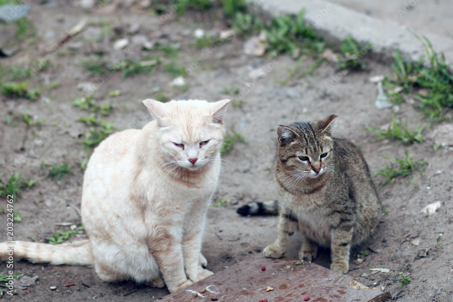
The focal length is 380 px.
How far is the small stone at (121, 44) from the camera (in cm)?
722.3
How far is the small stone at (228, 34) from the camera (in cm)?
740.2
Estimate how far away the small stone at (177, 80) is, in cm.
648.0
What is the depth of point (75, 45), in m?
7.203
